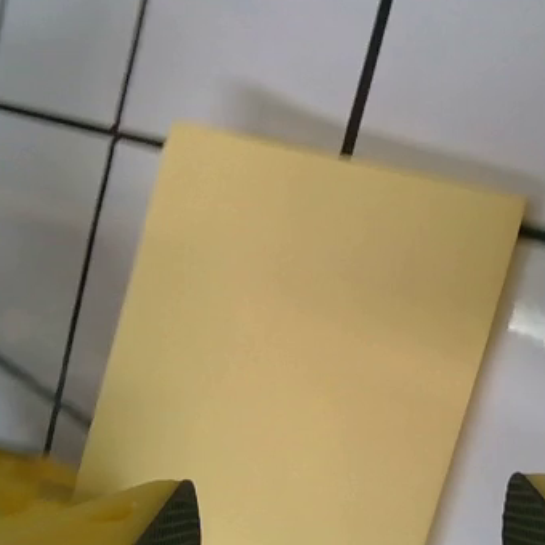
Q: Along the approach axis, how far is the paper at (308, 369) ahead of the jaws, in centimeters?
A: Roughly 6.3 centimeters ahead of the tips.
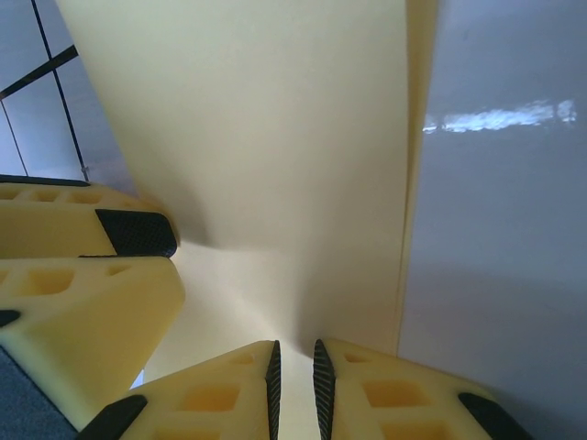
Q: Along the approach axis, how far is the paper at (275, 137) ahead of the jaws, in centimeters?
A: Roughly 1.0 centimeters ahead of the tips.
